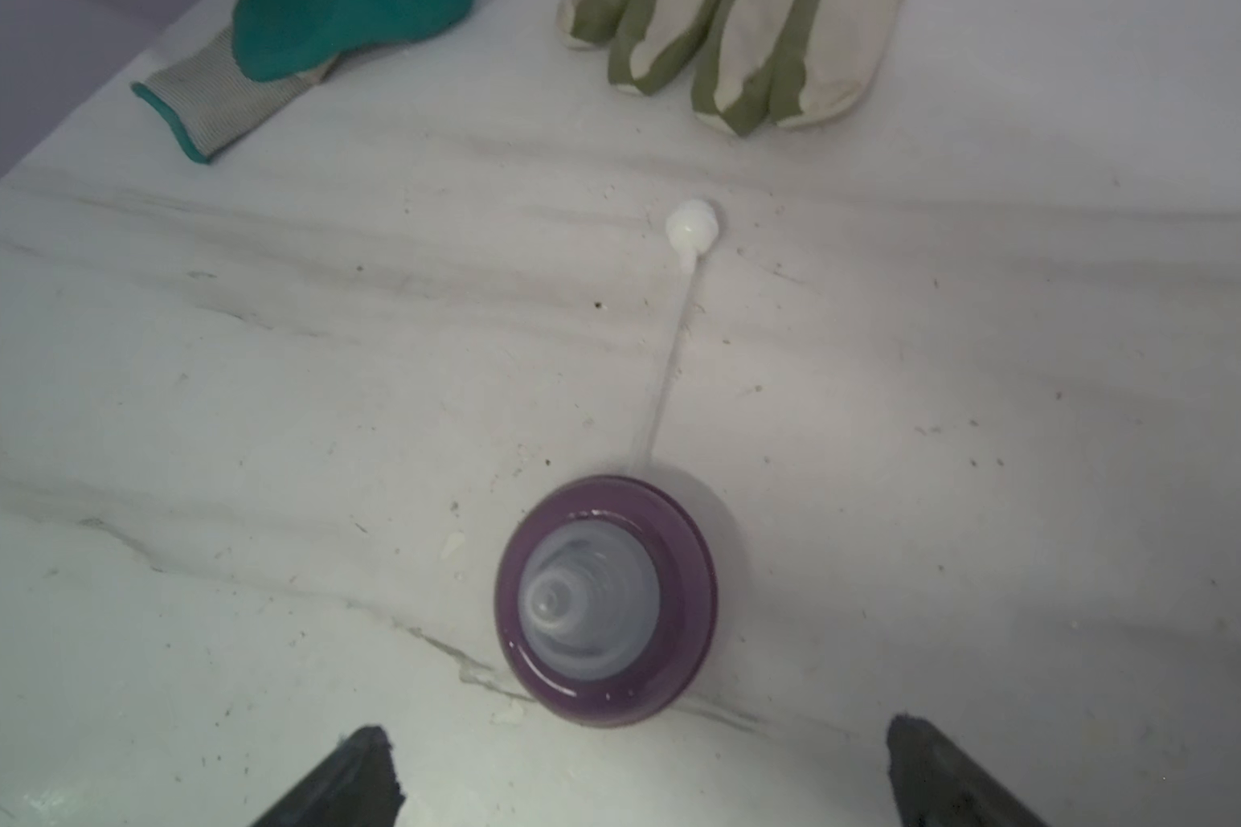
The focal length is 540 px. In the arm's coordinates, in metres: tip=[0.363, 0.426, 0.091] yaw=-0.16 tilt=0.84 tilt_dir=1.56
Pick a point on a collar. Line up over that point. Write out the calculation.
Collar: pixel (609, 600)
Spot straight below the gripper: (675, 719)
Offset right in the picture ≈ -0.015 m
Offset up in the picture ≈ 0.028 m
Picture right, in the arm's axes = (cos(yaw), sin(yaw)) = (cos(-0.16), sin(-0.16)) = (0.987, -0.159)
Picture up, in the arm's axes = (-sin(yaw), cos(yaw)) = (0.159, 0.987)
Move = offset right · picture right + offset up · picture up = -0.015 · (0.987, -0.159) + 0.028 · (0.159, 0.987) = (-0.010, 0.030) m
New position = tip + move = (0.363, 0.426) + (-0.010, 0.030) = (0.353, 0.456) m
Distance to move = √((-0.010)² + 0.030²) = 0.032 m
Lined up already (within 0.02 m)? 0.032 ≥ 0.02, so no
